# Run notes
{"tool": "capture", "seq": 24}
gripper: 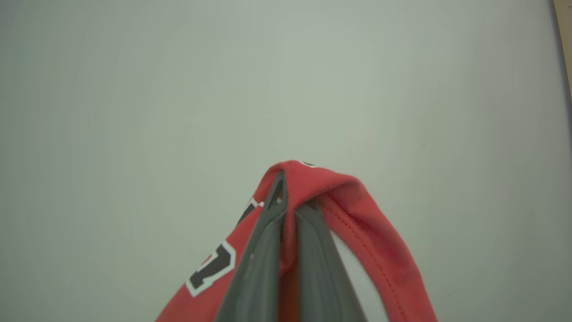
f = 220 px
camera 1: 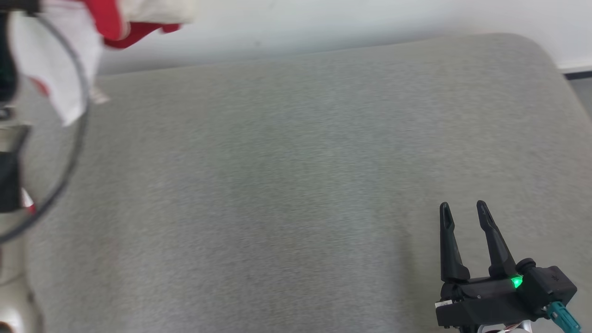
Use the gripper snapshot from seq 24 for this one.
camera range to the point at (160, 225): 15.7 inches
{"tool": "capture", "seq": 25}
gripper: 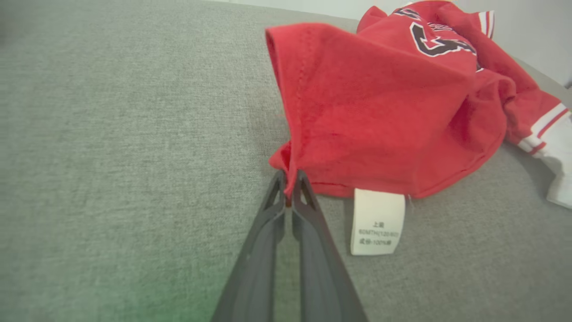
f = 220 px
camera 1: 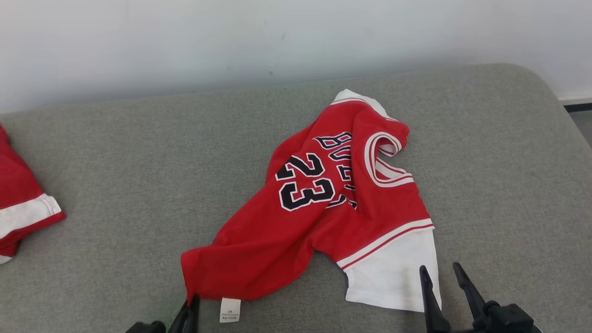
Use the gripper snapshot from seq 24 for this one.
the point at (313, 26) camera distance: 20.6 inches
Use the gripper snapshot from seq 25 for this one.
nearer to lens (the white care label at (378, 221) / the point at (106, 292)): the point at (106, 292)
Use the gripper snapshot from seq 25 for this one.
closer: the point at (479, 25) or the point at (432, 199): the point at (432, 199)
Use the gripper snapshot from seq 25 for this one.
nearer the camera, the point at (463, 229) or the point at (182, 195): the point at (182, 195)
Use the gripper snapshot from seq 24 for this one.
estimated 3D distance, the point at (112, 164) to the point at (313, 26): 21.2 inches
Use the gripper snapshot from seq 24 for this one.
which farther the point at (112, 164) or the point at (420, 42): the point at (420, 42)
